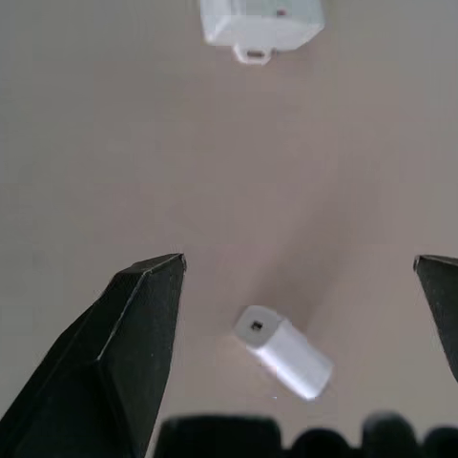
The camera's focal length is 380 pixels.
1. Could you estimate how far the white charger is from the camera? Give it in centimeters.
21.1 cm
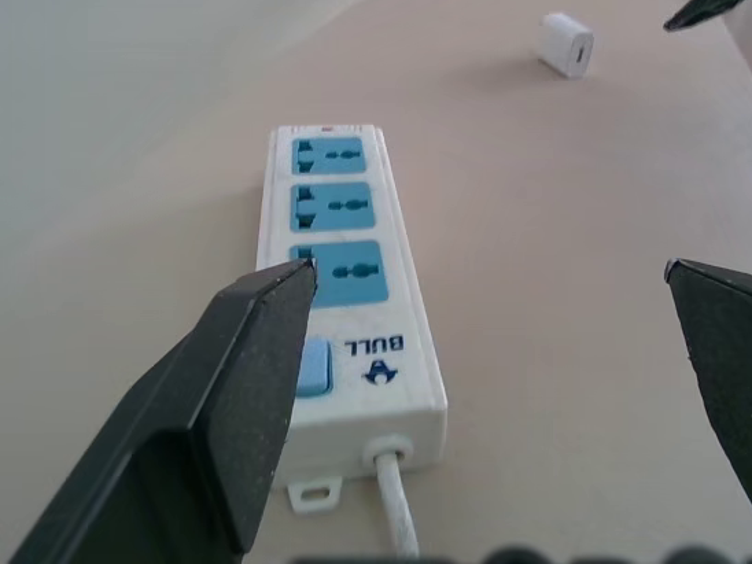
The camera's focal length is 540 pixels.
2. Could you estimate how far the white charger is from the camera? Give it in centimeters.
41.7 cm
